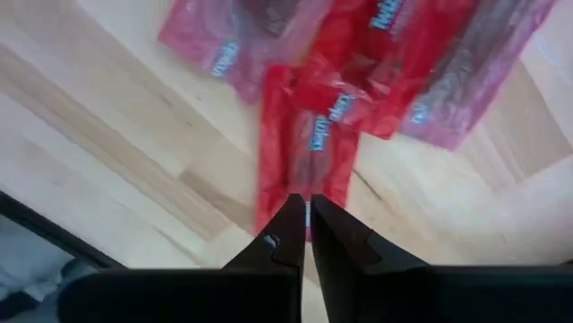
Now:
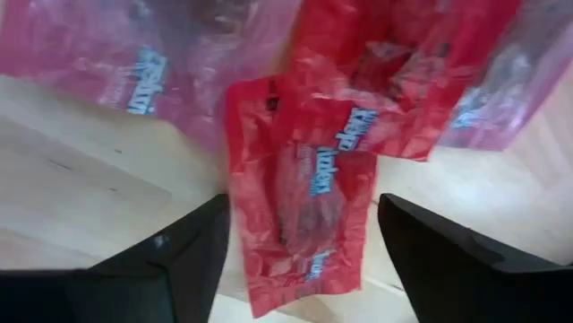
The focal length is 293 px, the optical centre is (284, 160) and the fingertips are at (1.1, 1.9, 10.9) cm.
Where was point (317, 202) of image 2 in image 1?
[312, 156]
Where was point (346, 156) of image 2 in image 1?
[334, 126]
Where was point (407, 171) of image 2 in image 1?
[381, 154]
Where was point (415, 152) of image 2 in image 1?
[382, 132]
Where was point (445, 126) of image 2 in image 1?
[403, 117]
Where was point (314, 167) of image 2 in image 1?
[313, 130]
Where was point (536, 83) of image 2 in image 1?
[474, 100]
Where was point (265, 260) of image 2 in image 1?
[272, 196]
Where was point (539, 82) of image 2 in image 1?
[476, 99]
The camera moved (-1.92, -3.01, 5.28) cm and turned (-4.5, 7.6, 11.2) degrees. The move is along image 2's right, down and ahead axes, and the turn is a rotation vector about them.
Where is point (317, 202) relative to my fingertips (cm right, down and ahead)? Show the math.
Same point in image 1: (312, 156)
Lens distortion: small
With the camera's turn undone = (312, 156) rotated by (4.5, -7.6, -11.2) degrees = (270, 131)
Parallax in y = 131 - 202 = -71 px
Pixels from centre = 131 - 160 = -29 px
Depth = (focal length × move down - pixels from centre × move ahead) / parallax = (293 × (-3.01) - (-29) × 5.28) / (-71) = (-881.93 - (-153.12)) / (-71) = -728.81 / (-71) = 10.3 cm
Right of the camera = (x - centre x) × depth / focal length = (317 - 284) × 10.3 / 293 = 1.2 cm
Down from the camera = (y - centre y) × depth / focal length = (202 - 160) × 10.3 / 293 = 1.5 cm
From the fingertips = (right, down, depth) - fingertips = (1.2, 1.5, 10.3) - (1.1, 1.9, 10.9) = (0.1, -0.4, -0.6) cm
Between the fingers? yes
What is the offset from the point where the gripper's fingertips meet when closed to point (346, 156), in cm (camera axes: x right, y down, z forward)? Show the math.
Same point in image 1: (334, 126)
Lens distortion: small
With the camera's turn undone = (334, 126) rotated by (4.5, -7.6, -11.2) degrees = (286, 98)
Parallax in x = 286 - 346 = -60 px
Pixels from centre = 286 - 284 = 2 px
Depth = (focal length × move right - pixels from centre × move ahead) / parallax = (293 × (-1.92) - 2 × 5.28) / (-60) = (-562.56 - 10.56) / (-60) = -573.12 / (-60) = 9.6 cm
Right of the camera = (x - centre x) × depth / focal length = (346 - 284) × 9.6 / 293 = 2.0 cm
Down from the camera = (y - centre y) × depth / focal length = (156 - 160) × 9.6 / 293 = -0.1 cm
From the fingertips = (right, down, depth) - fingertips = (2.0, -0.1, 9.6) - (1.1, 1.9, 10.9) = (0.9, -2.0, -1.3) cm
Between the fingers? no
